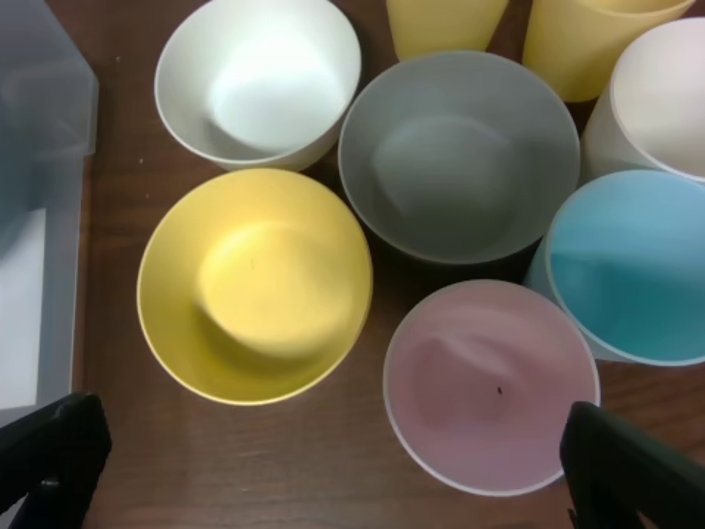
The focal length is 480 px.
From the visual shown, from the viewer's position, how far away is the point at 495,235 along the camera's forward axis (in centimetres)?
27.2

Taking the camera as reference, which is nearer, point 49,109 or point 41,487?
point 41,487

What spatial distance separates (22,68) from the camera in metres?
0.243

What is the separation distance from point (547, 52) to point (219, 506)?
0.298 m

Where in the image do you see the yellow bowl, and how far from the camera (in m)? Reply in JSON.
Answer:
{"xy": [254, 287], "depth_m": 0.275}

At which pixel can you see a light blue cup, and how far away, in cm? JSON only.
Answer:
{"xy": [655, 265], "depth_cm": 23.3}

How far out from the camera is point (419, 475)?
24.4 centimetres

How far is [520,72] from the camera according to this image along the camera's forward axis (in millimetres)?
255

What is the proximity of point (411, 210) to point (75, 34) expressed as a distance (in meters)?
0.286

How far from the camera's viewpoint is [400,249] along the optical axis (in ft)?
0.746

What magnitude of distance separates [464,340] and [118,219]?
8.83 inches

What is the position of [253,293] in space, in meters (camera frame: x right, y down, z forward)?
(-0.058, 0.017, 0.274)

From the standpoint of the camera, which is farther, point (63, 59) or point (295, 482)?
point (63, 59)

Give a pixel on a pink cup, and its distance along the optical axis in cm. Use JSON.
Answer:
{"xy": [491, 385], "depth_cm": 25.1}

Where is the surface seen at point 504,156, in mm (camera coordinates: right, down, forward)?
(89, -64, 286)

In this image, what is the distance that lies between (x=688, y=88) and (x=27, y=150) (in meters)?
0.340

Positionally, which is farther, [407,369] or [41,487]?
[407,369]

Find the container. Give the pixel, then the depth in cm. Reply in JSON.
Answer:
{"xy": [9, 132], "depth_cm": 22.7}

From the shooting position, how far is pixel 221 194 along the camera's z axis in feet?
0.832

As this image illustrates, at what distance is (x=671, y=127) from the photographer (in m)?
0.258

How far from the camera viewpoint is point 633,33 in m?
0.222

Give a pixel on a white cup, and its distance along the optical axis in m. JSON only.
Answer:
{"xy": [692, 88], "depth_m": 0.237}
